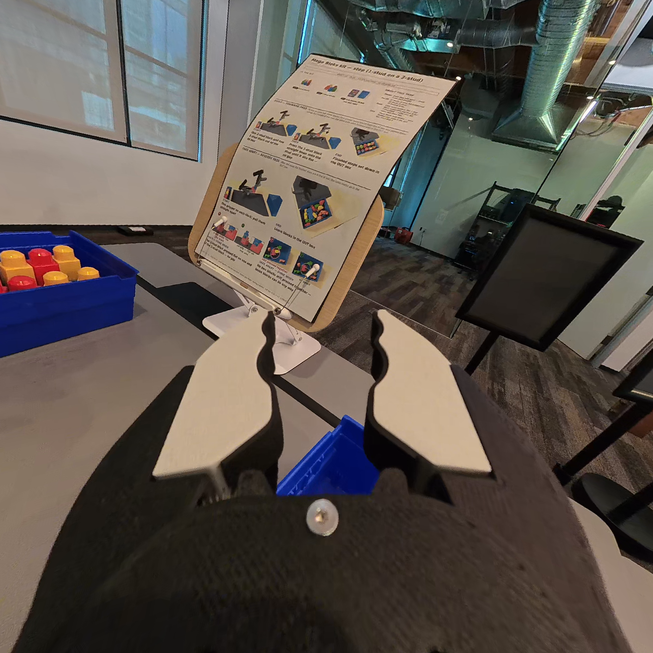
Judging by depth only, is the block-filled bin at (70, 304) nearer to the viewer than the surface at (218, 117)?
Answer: Yes.
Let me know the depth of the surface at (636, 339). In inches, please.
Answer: About 114 in.
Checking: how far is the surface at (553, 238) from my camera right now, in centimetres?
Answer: About 63 cm.
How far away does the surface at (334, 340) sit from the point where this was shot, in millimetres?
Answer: About 2055 mm.
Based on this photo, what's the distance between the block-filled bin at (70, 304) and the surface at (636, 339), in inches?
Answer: About 175 in.
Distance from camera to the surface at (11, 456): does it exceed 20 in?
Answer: No.
